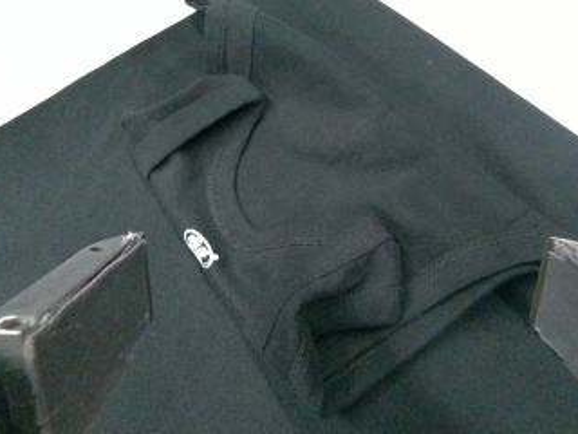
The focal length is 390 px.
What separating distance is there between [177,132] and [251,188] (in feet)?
0.182

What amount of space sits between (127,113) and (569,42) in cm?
28.1

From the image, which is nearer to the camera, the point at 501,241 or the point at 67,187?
the point at 501,241

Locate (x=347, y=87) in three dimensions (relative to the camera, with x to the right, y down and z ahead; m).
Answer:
(0.032, -0.070, 0.212)

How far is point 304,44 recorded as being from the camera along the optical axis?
219 millimetres

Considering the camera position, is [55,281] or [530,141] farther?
[530,141]

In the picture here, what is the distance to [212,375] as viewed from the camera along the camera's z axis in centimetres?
17.3

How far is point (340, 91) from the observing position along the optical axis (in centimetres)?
21.4

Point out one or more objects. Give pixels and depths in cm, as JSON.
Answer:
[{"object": "label", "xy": [199, 246], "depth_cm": 20.6}]

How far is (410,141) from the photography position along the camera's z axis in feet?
0.668

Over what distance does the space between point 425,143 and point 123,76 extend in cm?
21.4

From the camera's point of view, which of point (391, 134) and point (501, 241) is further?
point (391, 134)

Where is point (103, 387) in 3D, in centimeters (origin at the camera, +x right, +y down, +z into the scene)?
(-3.3, 3.0, 7.0)

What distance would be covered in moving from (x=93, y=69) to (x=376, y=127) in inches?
8.57

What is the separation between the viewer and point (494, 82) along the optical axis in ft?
0.706

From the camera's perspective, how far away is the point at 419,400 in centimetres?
15.7

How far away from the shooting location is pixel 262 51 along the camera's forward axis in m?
0.228

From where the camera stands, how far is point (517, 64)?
0.233m
